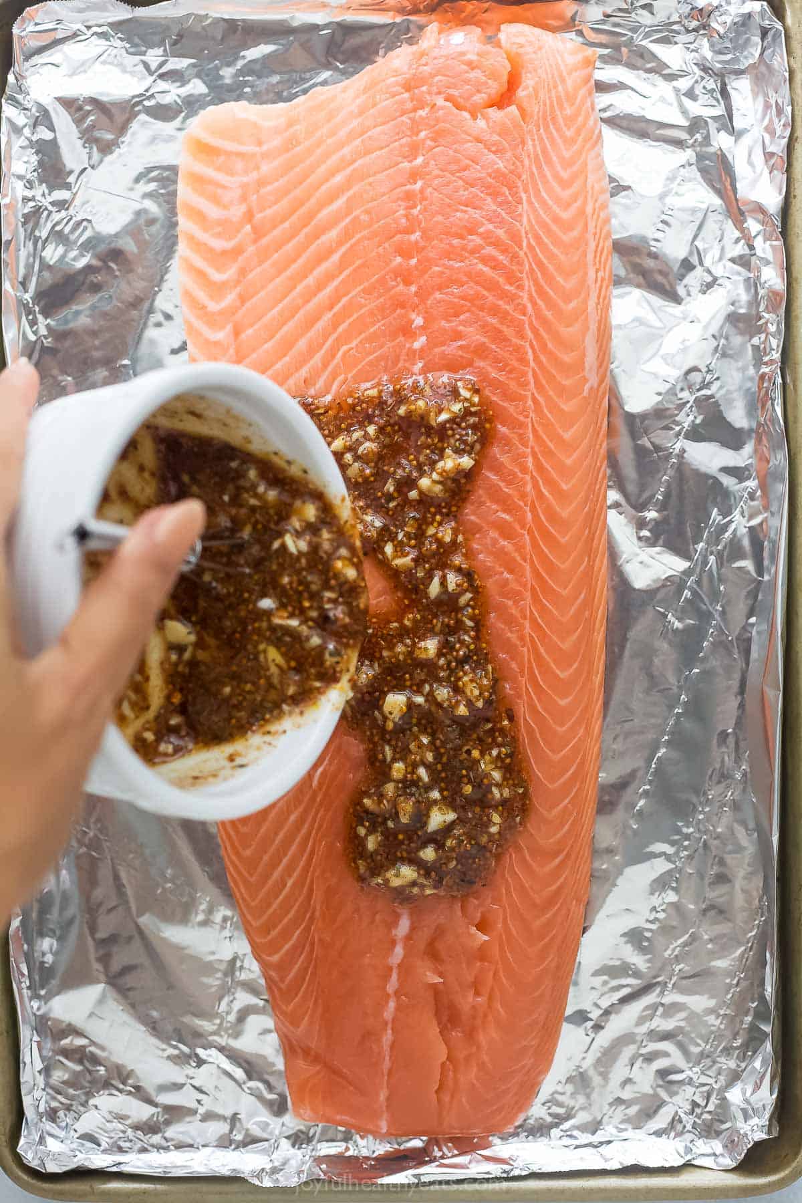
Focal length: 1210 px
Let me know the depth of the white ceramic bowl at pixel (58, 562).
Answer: I'd say 31.1 cm.
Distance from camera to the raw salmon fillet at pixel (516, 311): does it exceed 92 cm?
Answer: no
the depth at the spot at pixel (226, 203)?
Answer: I'd say 44.7 cm.
